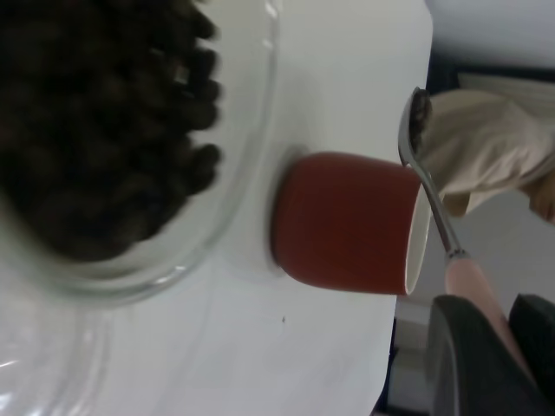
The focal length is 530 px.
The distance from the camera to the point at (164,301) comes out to 24.4 centimeters.
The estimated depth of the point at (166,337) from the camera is 24.9 centimeters.
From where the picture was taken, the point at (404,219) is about 29.9 centimeters away.
